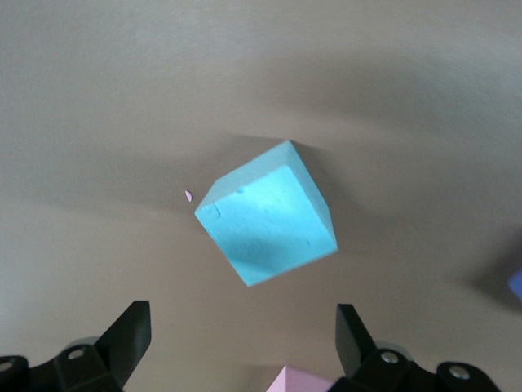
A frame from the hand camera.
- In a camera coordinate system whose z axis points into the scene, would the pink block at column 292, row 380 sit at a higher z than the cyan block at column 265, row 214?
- Yes.
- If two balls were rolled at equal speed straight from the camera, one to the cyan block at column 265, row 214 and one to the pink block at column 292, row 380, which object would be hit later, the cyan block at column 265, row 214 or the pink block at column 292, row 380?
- The pink block.
